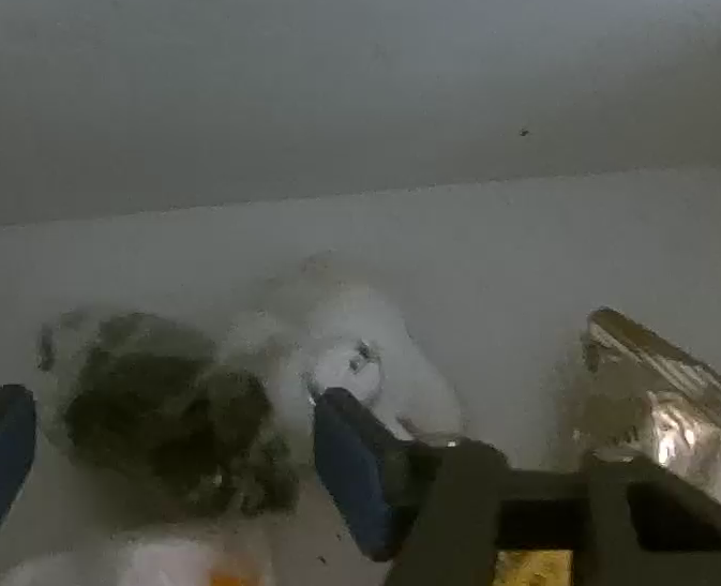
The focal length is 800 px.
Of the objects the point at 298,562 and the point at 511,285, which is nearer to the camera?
the point at 298,562

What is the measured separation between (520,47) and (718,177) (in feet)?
0.396

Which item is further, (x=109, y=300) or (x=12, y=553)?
(x=109, y=300)

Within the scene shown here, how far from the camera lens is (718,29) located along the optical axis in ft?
0.584

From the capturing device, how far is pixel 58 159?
0.571 ft

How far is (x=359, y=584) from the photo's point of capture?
0.625ft

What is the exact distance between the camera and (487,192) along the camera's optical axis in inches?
9.17

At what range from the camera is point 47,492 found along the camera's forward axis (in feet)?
0.590

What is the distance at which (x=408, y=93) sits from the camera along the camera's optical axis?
7.15 inches

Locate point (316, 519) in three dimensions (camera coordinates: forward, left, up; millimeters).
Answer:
(192, 9, -56)

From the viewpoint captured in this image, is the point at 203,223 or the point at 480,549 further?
the point at 203,223

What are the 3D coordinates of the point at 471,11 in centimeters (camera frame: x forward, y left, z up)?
(15.8, -2.5, 5.7)

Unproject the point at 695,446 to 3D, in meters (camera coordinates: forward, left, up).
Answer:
(0.175, -0.080, -0.036)

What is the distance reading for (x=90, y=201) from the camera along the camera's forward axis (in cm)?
19.5

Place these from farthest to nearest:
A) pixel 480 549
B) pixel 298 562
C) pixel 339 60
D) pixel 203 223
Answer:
pixel 203 223 → pixel 298 562 → pixel 339 60 → pixel 480 549

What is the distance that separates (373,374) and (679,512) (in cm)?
10.1

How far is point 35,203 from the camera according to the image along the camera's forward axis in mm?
190

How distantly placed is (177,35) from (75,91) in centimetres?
2.6

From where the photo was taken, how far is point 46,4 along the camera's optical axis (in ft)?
0.417

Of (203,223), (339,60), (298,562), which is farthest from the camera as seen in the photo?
(203,223)

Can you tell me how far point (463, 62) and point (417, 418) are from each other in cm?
8.2

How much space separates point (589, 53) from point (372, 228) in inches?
3.04

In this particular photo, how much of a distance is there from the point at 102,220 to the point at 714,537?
0.171 m
